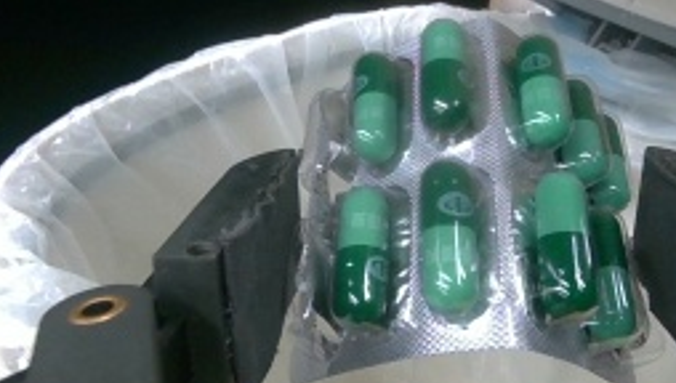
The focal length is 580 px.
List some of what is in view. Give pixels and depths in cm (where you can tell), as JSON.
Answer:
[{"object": "white plastic bag", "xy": [14, 227], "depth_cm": 15.1}, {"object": "blister pack", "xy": [475, 211]}]

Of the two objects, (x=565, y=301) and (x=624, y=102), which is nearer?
(x=565, y=301)

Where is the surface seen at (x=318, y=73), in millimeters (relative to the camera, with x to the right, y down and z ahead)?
(-7, -46, 227)

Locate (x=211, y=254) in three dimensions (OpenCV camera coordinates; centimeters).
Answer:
(-1.4, 0.7, 7.0)

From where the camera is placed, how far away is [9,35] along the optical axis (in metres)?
0.324

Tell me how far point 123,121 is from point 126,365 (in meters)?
0.144

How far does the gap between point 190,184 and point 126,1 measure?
183 millimetres

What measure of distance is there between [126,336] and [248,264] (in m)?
0.017

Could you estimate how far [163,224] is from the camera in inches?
8.19

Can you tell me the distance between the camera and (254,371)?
79mm

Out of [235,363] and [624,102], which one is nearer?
[235,363]

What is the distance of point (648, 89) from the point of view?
7.11 inches

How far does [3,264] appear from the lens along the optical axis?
0.141 m

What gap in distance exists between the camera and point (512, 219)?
8.3 cm

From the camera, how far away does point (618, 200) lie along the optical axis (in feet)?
0.301

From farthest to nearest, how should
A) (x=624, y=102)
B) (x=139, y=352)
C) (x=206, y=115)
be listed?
(x=206, y=115), (x=624, y=102), (x=139, y=352)

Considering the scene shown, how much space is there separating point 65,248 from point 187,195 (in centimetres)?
5.0

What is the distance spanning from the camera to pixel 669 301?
0.080 metres
